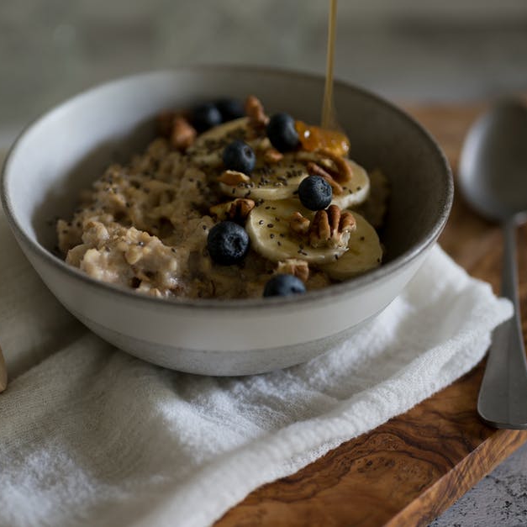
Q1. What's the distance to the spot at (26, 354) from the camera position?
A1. 15.5 inches

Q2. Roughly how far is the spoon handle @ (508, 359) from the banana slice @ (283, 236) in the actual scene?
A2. 3.6 inches

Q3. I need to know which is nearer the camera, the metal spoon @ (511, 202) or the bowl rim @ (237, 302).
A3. the bowl rim

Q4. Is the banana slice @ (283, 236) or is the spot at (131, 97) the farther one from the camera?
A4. the spot at (131, 97)

